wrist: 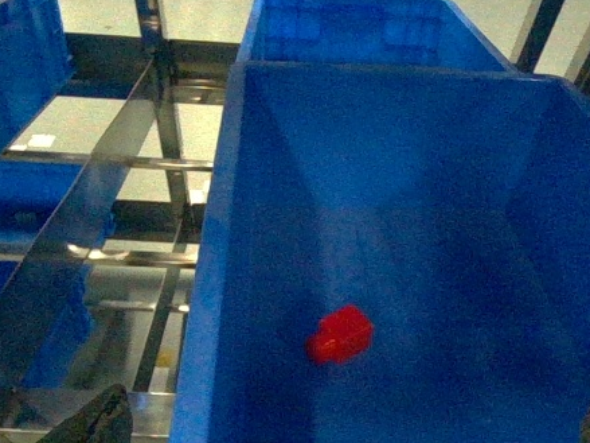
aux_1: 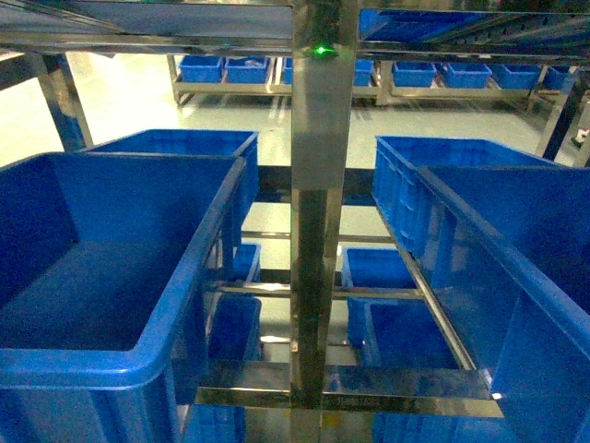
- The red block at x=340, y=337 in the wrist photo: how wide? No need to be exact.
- 4 cm
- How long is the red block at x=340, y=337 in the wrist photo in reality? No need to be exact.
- 6 cm
